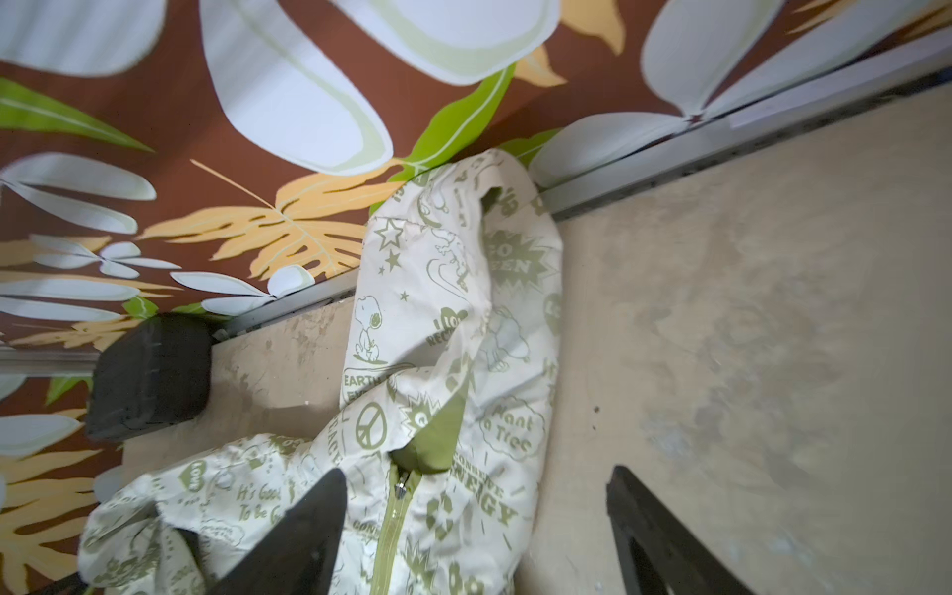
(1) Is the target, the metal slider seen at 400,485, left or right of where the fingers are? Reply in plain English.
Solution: Going by the photo, left.
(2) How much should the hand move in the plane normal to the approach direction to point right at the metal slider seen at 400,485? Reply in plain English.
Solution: The gripper should go 6cm left and 16cm down.
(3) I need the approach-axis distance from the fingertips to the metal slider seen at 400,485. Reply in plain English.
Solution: It's 11cm.
